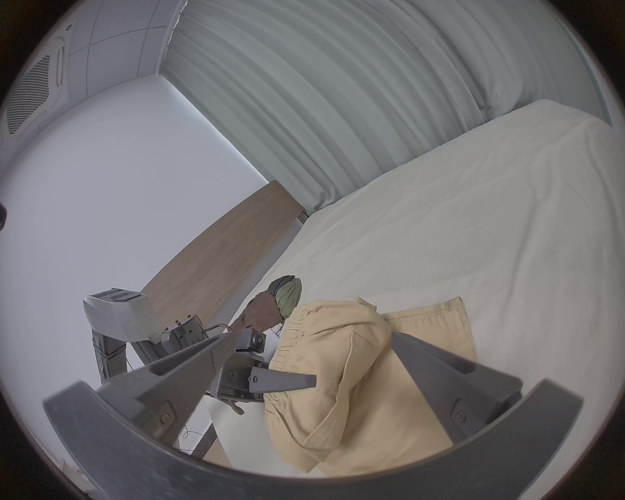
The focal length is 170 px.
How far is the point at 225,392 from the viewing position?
126 millimetres

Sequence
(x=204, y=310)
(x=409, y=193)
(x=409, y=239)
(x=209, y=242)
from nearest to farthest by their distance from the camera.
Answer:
(x=409, y=239) < (x=409, y=193) < (x=204, y=310) < (x=209, y=242)

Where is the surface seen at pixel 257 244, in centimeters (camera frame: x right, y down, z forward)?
(-38.1, -4.5, 116.2)

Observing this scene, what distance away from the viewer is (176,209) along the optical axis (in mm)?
914

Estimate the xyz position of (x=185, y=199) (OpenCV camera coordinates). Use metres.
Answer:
(-0.870, -0.352, 0.965)

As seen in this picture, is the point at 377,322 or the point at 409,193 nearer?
the point at 377,322

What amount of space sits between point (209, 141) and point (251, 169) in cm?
46.1

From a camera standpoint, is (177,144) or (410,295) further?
(177,144)

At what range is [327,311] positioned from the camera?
18.8 centimetres

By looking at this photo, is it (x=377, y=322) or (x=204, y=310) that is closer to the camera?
(x=377, y=322)

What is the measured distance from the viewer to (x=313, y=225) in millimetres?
1160

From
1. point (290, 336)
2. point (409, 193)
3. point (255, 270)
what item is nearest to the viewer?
point (290, 336)

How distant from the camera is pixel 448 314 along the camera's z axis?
19.1 cm

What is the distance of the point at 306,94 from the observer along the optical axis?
84.0 cm

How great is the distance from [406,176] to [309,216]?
3.066 ft

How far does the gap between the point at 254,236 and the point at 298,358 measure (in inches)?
43.30

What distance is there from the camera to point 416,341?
7.0cm

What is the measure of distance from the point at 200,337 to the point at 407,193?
0.74 metres

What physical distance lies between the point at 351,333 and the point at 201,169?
1.47m

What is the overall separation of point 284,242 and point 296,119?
0.92 meters

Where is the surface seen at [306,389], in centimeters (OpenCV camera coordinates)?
(-0.5, 12.8, 13.0)

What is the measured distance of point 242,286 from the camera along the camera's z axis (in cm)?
102.3

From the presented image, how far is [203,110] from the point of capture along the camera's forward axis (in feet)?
3.60
